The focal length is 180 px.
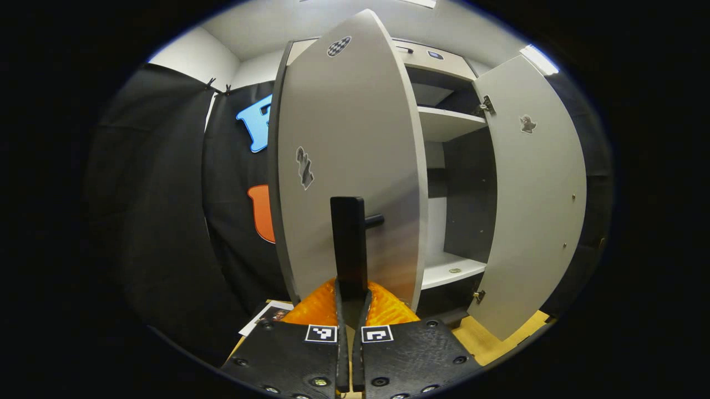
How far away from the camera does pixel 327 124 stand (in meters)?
0.131

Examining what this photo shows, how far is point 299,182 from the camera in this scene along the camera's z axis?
140mm

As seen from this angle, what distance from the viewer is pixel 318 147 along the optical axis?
13.5cm

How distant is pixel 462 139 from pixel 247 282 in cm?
59.4

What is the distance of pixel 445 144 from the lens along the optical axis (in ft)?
0.928

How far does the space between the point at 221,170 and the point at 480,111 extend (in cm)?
51.5

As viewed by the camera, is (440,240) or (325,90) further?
(440,240)

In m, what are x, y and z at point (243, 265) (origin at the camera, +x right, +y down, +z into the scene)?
(-0.281, 0.183, 0.361)

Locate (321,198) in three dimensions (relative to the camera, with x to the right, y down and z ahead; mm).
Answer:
(-26, -3, 139)

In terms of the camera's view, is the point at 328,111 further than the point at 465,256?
No

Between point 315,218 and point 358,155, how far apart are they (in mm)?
67

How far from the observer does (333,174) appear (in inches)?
5.32

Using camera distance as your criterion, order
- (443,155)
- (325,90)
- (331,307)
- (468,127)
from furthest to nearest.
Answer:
1. (443,155)
2. (468,127)
3. (325,90)
4. (331,307)

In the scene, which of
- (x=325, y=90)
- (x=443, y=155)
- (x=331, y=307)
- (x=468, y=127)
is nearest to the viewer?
(x=331, y=307)

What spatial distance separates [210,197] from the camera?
0.329 metres

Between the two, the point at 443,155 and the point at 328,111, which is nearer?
the point at 328,111

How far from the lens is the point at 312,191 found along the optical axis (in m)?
0.140

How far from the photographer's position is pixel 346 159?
13.1 cm

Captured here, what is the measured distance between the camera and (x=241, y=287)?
1.181 feet

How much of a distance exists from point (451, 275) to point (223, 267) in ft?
1.624

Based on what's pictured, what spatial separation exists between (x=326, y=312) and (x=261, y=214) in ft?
1.107

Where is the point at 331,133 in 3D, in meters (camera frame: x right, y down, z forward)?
(-0.017, -0.062, 0.131)

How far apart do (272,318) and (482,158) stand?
1.407 ft
